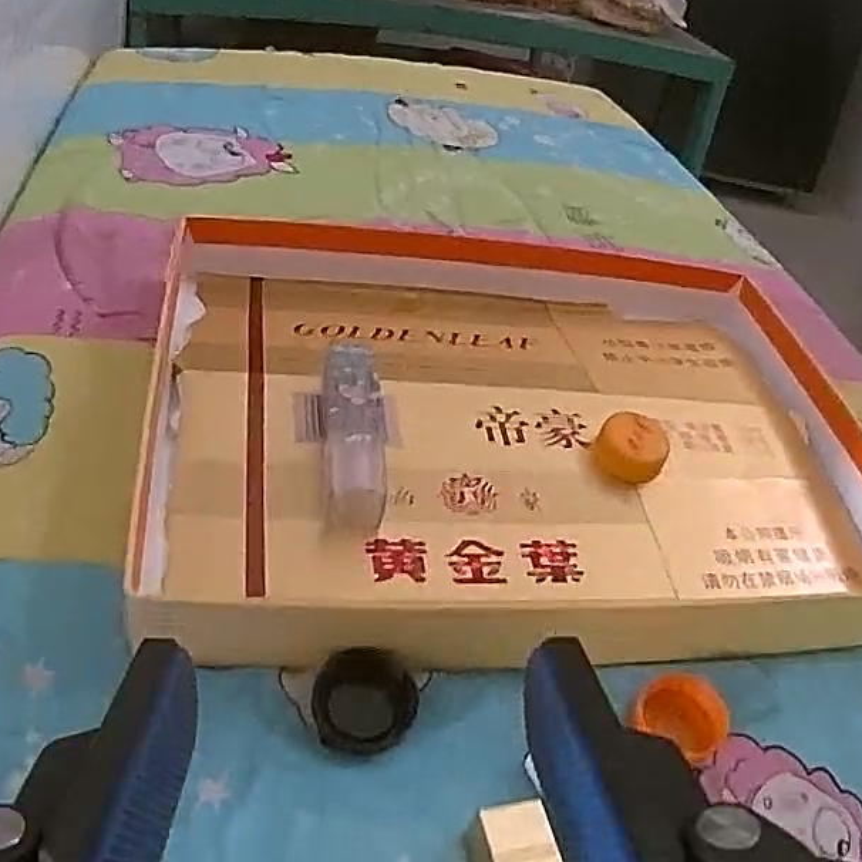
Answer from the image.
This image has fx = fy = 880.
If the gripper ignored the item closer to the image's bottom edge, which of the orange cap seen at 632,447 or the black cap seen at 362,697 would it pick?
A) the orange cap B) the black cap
A) the orange cap
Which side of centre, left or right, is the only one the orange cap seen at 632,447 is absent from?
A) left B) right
A) left
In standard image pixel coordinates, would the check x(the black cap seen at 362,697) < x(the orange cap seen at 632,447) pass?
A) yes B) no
A) yes
